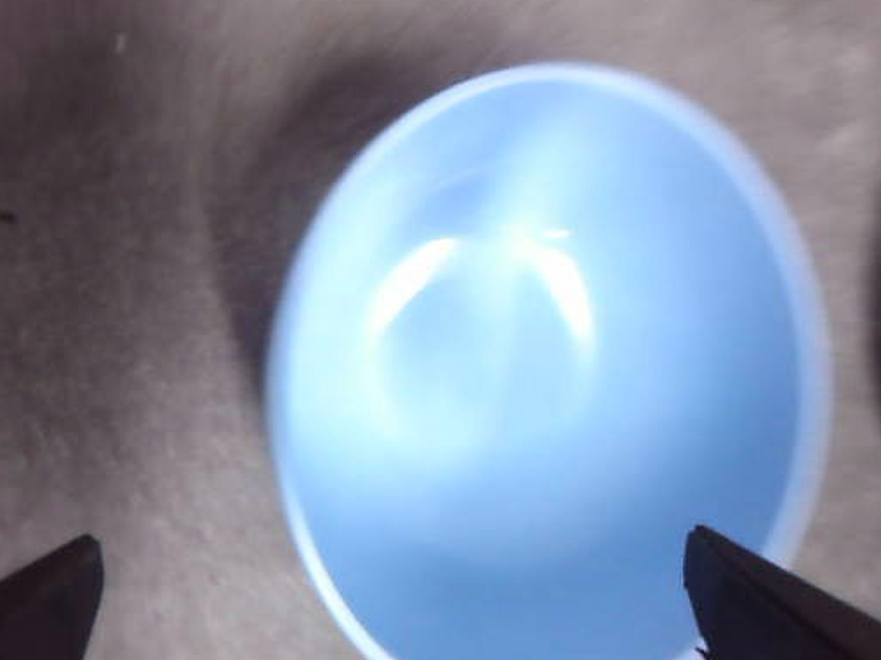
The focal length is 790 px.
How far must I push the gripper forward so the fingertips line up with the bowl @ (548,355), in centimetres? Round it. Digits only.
10
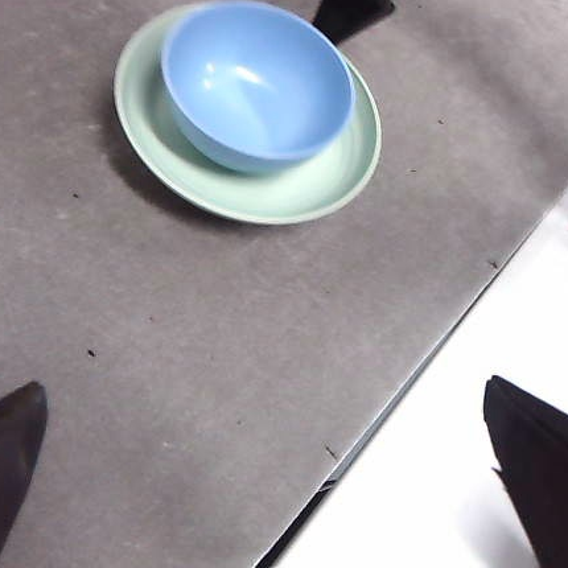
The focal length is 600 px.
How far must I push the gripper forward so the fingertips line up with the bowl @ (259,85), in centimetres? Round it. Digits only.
42
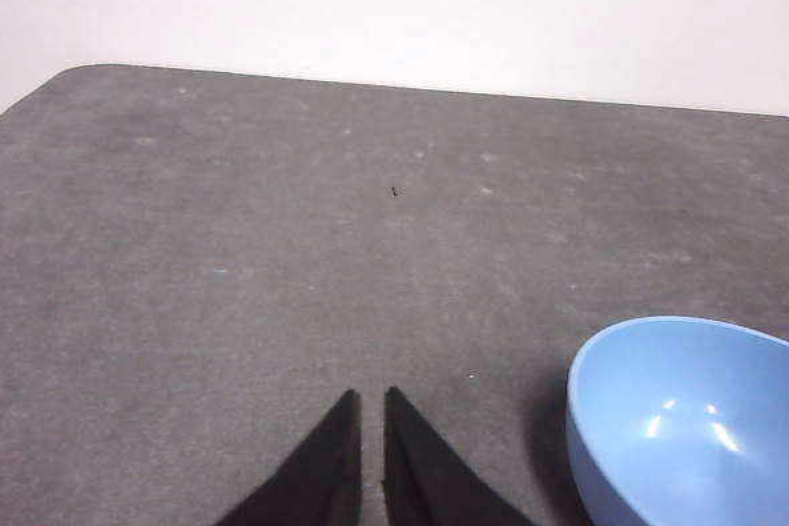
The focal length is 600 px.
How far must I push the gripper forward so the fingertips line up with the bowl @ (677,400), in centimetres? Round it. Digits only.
13
